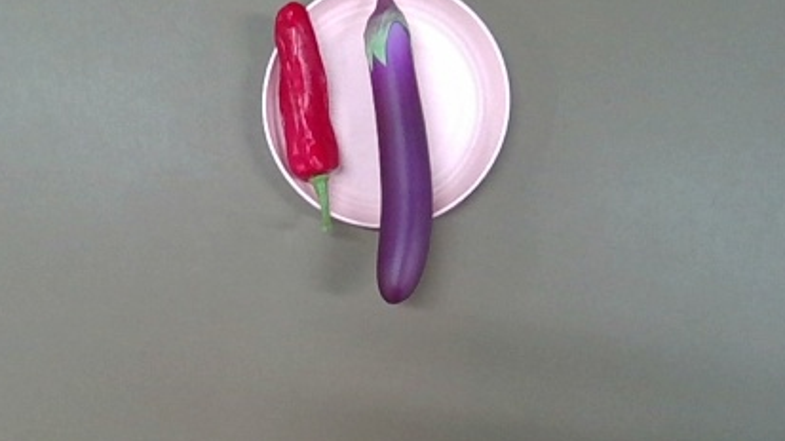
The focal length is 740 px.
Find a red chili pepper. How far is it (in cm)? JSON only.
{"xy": [312, 156], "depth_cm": 57.8}
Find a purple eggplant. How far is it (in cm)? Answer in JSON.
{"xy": [405, 227], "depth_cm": 56.2}
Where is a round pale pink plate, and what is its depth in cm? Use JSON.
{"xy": [460, 65], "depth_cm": 60.1}
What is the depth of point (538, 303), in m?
0.63
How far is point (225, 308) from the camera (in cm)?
64.2
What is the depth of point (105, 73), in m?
0.62
